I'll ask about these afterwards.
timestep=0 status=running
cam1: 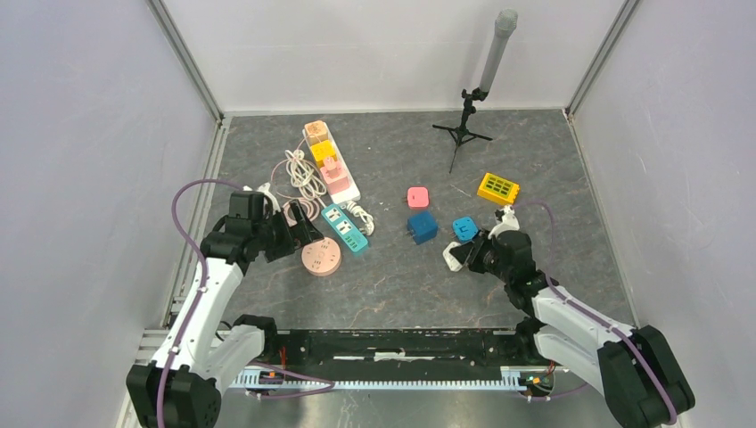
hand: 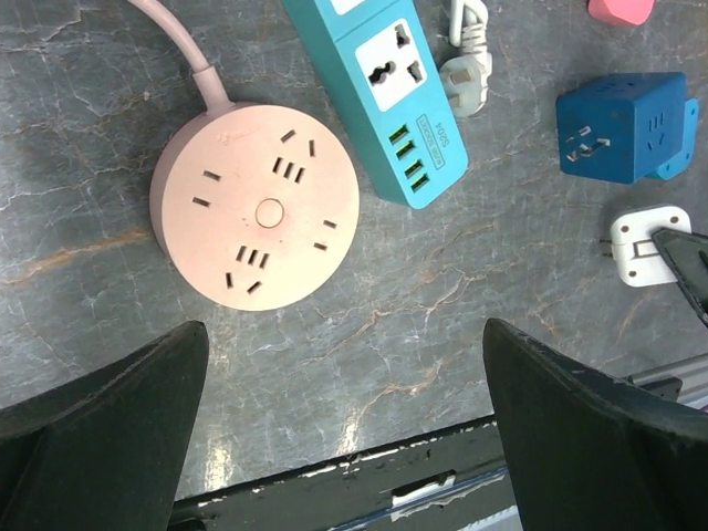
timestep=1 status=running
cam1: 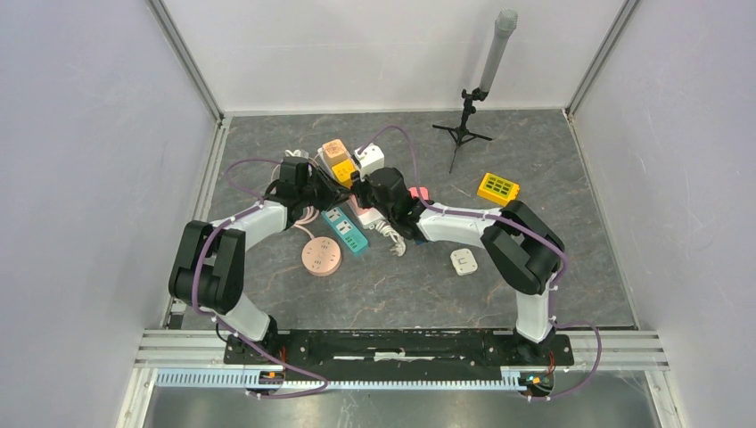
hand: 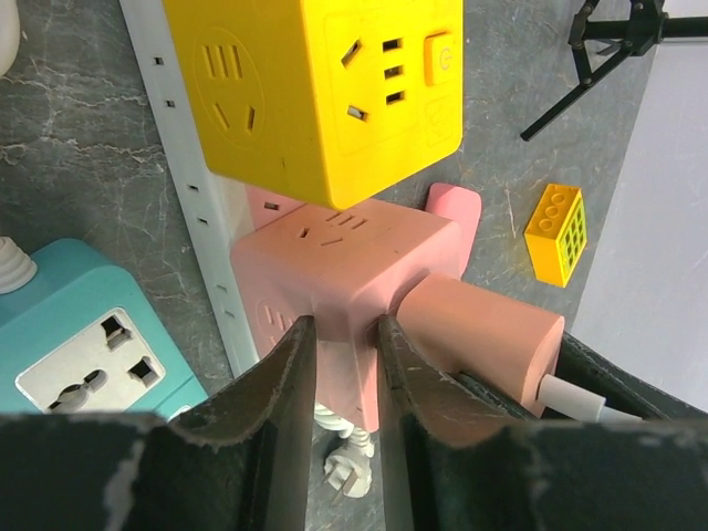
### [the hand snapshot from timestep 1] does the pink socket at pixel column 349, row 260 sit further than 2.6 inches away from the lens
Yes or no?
yes

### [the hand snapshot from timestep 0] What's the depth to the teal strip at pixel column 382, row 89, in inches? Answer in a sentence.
The teal strip at pixel column 382, row 89 is at a depth of 9.4 inches.

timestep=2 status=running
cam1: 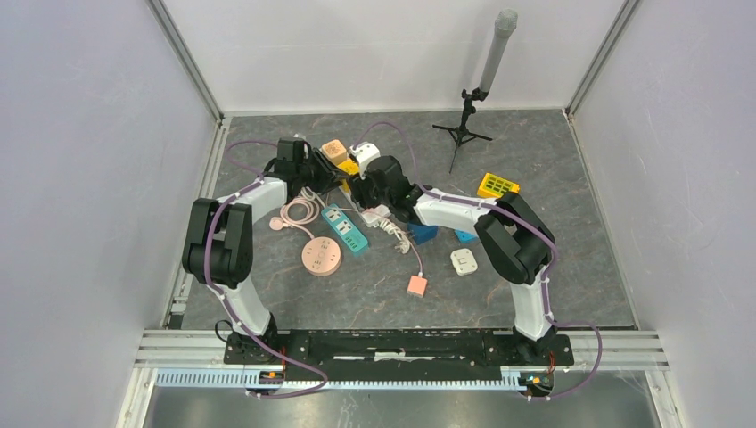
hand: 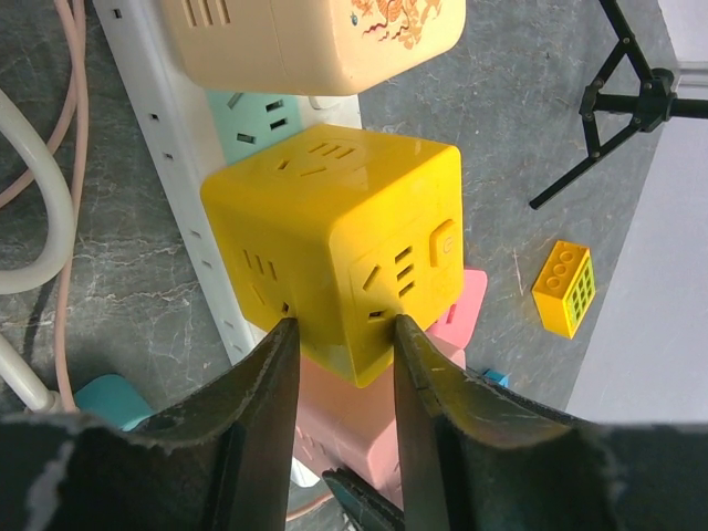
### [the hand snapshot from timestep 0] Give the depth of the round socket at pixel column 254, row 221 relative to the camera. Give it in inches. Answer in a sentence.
The image puts the round socket at pixel column 254, row 221 at a depth of 8.9 inches.

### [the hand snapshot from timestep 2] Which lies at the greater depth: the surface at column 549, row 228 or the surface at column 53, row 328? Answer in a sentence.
Of the surface at column 549, row 228 and the surface at column 53, row 328, the more remote from the camera is the surface at column 549, row 228.

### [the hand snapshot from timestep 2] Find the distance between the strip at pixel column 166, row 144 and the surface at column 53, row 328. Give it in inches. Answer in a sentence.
The actual distance between the strip at pixel column 166, row 144 and the surface at column 53, row 328 is close to 2.8 inches.

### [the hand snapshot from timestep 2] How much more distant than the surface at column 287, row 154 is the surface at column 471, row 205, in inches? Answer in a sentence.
The depth gap between the surface at column 287, row 154 and the farther surface at column 471, row 205 is 7.5 inches.

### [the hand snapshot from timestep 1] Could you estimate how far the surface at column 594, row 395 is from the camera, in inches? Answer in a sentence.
From where the picture was taken, the surface at column 594, row 395 is about 5.0 inches away.

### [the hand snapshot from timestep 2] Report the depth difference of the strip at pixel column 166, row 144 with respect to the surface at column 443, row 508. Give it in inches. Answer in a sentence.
The front-to-back separation from the surface at column 443, row 508 back to the strip at pixel column 166, row 144 is 3.5 inches.

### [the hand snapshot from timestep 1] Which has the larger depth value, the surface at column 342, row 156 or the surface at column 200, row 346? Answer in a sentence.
From the camera's viewpoint, the farther of the surface at column 342, row 156 and the surface at column 200, row 346 is the surface at column 200, row 346.

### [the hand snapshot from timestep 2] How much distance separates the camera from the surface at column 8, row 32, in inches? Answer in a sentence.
In camera coordinates, the surface at column 8, row 32 has a depth of 5.0 inches.

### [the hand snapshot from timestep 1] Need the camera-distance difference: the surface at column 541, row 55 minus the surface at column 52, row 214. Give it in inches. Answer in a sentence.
Along the viewing axis, the surface at column 541, row 55 lies beyond the surface at column 52, row 214 by 9.5 inches.

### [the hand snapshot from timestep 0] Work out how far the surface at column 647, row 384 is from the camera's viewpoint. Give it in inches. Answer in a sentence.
The surface at column 647, row 384 lies at roughly 22.5 inches from the camera.

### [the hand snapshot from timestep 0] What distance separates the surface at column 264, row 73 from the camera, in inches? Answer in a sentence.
The z-distance from the camera to the surface at column 264, row 73 is 9.3 inches.

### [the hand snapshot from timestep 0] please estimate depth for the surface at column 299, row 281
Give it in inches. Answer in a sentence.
The range from the camera to the surface at column 299, row 281 is 9.8 inches.

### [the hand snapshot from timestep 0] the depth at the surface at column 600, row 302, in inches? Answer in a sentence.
Relative to the camera, the surface at column 600, row 302 sits at a depth of 18.3 inches.

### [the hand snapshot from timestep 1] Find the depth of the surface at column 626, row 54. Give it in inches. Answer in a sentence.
Relative to the camera, the surface at column 626, row 54 sits at a depth of 14.8 inches.

